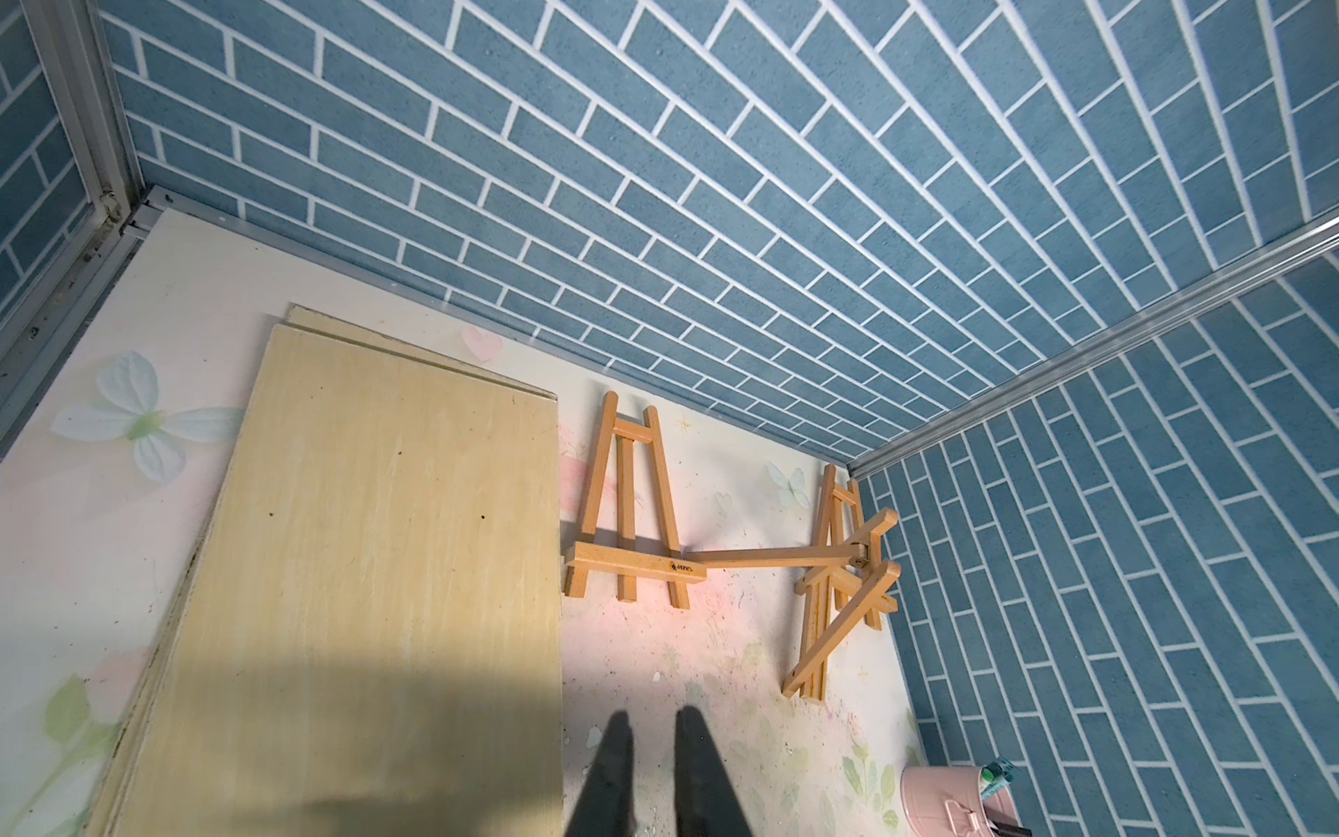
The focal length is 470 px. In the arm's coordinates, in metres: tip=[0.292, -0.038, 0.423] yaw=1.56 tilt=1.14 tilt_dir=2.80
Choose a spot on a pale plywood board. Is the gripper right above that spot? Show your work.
Pale plywood board: pixel (360, 695)
Spot straight below the gripper: (367, 756)
Offset right in the picture ~ -0.016 m
Offset up in the picture ~ 0.041 m
Picture right, in the arm's axes = (cos(yaw), sin(yaw)) = (cos(1.56), sin(1.56)) = (0.011, 1.000)
Picture up, in the arm's axes = (-sin(yaw), cos(yaw)) = (-1.000, 0.011)
Move = offset right * picture right + offset up * picture up = -0.016 * (0.011, 1.000) + 0.041 * (-1.000, 0.011) = (-0.041, -0.016) m
Goal = tip + move = (0.292, -0.038) + (-0.041, -0.016) = (0.251, -0.054) m
Distance to move = sqrt((-0.041)**2 + (-0.016)**2) = 0.044 m
Lined up (within 0.02 m)? 0.044 >= 0.02, so no
